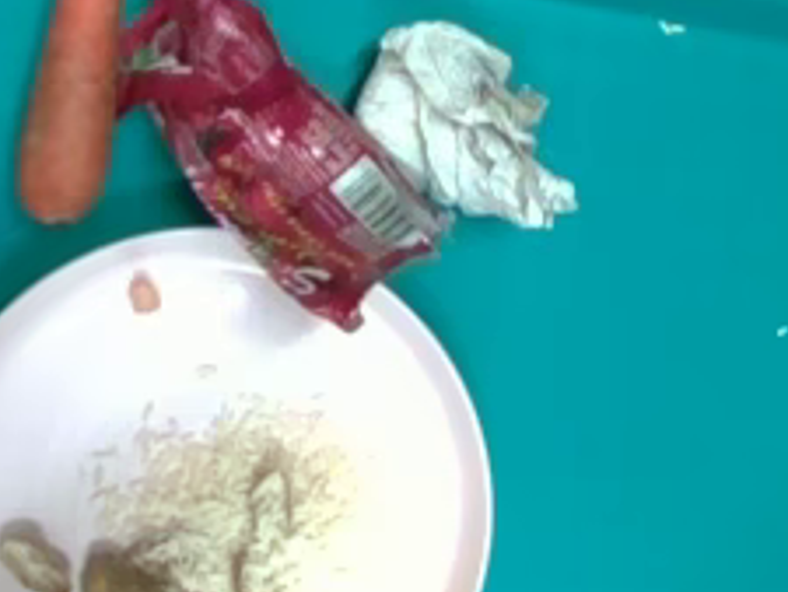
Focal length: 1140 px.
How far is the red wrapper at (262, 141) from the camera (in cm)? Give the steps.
Real size ≈ 11.6 cm
Endpoints: (144, 10), (383, 276)
Apparent size = √((383 − 144)² + (276 − 10)²) = 358 px
Distance from the camera = focal length × real size / apparent size = 1140 × 11.6 / 358 = 36.9 cm
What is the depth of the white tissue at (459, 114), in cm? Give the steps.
Real size ≈ 7.8 cm
Endpoints: (384, 39), (557, 212)
Apparent size = √((557 − 384)² + (212 − 39)²) = 245 px
Distance from the camera = focal length × real size / apparent size = 1140 × 7.8 / 245 = 36.3 cm
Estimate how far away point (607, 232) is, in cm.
40.8
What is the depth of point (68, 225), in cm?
37.9
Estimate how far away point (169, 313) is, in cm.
38.0
